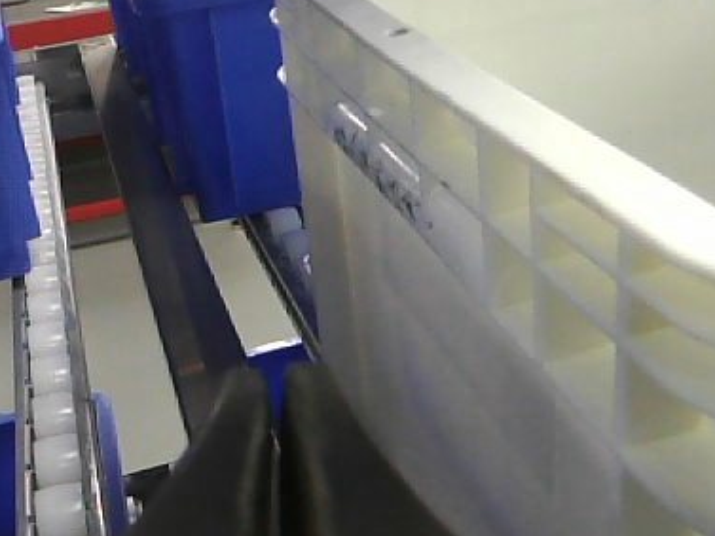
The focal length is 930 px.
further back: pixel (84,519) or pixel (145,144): Pixel (145,144)
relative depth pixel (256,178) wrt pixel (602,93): 19.4 centimetres
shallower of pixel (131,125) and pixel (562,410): Pixel (562,410)
